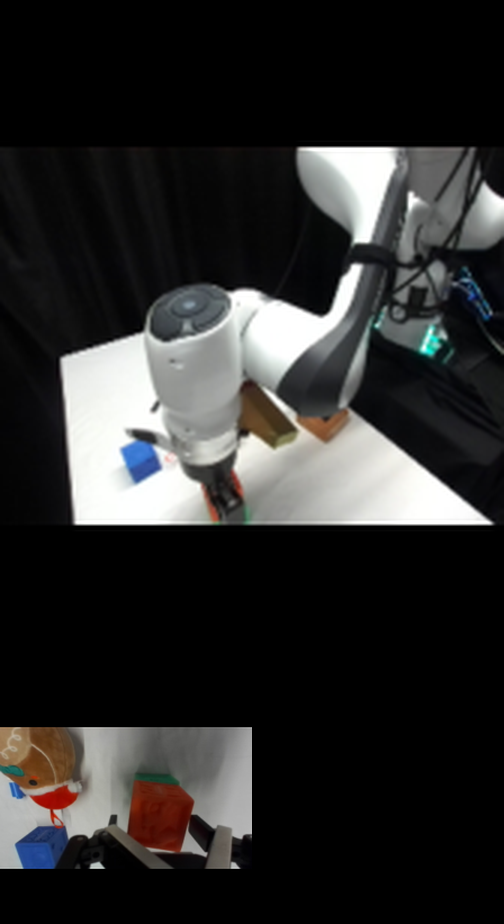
**Between the gingerbread-man toy at column 39, row 764 and the red cube at column 160, row 815, what's closest to the camera? Answer in a sentence.**
Between the gingerbread-man toy at column 39, row 764 and the red cube at column 160, row 815, the one that comes first in depth is the red cube.

**Find the depth of the green cube at column 156, row 778. In centimeters, please. Answer in a sentence.**
The green cube at column 156, row 778 lies at roughly 18.1 cm from the camera.

**Camera-to-blue cube at column 41, row 847 range? In centimeters, please. Answer in a sentence.**
In camera coordinates, the blue cube at column 41, row 847 has a depth of 20.7 cm.

**Depth estimate for point column 224, row 785, please. In centimeters, please. Tell me briefly.**
Point column 224, row 785 sits 20.2 cm from the camera.

**What depth does the camera see point column 28, row 790 at? In centimeters, please. Answer in a sentence.**
The picture puts point column 28, row 790 at a depth of 16.6 cm.

**Report the point-to-point distance between the green cube at column 156, row 778 and the blue cube at column 41, row 847. In centimeters, please. Answer in a sentence.**
Between the green cube at column 156, row 778 and the blue cube at column 41, row 847, the distance is 19.9 cm.

